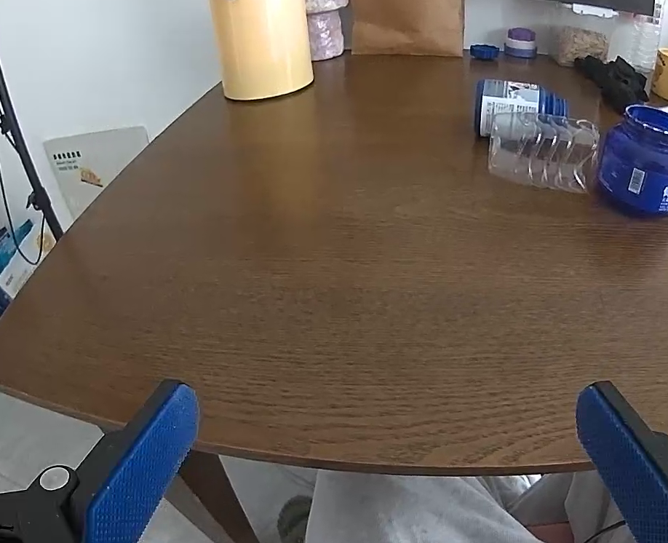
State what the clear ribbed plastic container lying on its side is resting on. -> The clear ribbed plastic container is lying on the brown table.
How far into the scene is the surface at column 141, row 81, counting from the camera? (in cm) Tell me briefly. -> That's 93.8cm.
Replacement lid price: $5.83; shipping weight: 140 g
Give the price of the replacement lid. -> $5.83
What's the depth to the surface at column 543, row 2? (in cm) Tell me briefly. -> About 65.9cm from the camera.
The blue jar at column 645, row 169 is how far from the camera? (in cm) Tell me briefly. -> Roughly 28.8cm.
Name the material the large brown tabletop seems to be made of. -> Wood
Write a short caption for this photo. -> Gripper facing a cluttered brown table
Check which of the surface at column 567, row 333 and the desk at column 360, row 271 is farther from the camera. Tell me briefly. -> the desk at column 360, row 271
